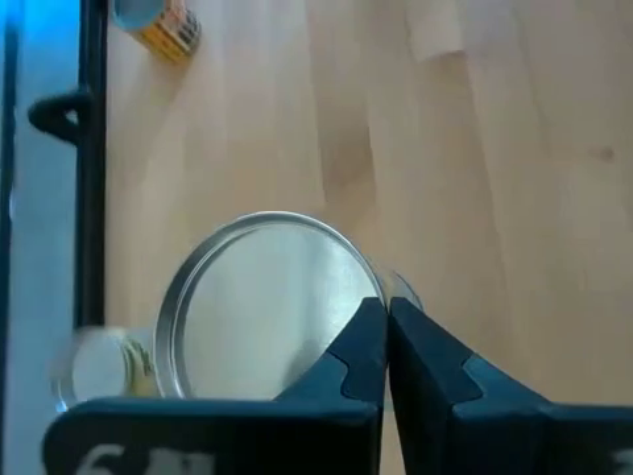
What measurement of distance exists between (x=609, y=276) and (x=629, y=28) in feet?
0.672

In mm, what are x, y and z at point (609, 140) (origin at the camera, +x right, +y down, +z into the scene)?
(230, -76, 319)

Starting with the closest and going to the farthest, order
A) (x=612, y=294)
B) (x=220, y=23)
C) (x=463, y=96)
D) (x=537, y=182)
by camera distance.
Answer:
(x=612, y=294)
(x=537, y=182)
(x=463, y=96)
(x=220, y=23)

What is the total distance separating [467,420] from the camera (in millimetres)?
52

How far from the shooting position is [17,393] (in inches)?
61.18

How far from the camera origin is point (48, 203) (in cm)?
168.1

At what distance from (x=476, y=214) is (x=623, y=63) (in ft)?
0.551

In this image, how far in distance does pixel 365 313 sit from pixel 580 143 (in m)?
0.320

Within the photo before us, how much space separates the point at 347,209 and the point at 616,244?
0.699 ft

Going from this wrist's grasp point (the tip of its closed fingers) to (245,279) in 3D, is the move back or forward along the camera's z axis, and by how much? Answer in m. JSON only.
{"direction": "forward", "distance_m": 0.018}

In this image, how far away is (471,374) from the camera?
64 mm

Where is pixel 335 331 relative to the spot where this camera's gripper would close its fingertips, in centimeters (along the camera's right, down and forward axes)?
(-1.2, 0.6, 0.8)

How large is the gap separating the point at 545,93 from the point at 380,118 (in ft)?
0.456

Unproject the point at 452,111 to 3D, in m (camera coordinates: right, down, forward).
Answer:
(0.119, -0.109, 0.364)

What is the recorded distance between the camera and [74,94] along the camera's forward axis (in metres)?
0.470

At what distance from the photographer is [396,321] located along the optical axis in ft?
0.289

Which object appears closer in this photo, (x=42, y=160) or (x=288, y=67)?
(x=288, y=67)

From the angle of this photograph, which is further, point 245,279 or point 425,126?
point 425,126

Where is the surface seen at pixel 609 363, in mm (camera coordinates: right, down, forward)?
(212, 91, 291)

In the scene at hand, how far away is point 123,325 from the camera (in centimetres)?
43.1

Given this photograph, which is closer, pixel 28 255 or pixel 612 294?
pixel 612 294

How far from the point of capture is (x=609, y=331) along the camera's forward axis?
29.5 centimetres

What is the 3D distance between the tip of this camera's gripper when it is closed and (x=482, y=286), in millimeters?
250

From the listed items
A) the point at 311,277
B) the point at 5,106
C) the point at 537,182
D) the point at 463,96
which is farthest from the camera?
the point at 5,106

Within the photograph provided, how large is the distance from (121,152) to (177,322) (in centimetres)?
40.1

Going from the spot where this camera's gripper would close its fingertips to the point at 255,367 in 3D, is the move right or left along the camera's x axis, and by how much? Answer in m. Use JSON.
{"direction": "left", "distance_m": 0.034}

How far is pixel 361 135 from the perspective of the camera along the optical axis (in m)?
0.388
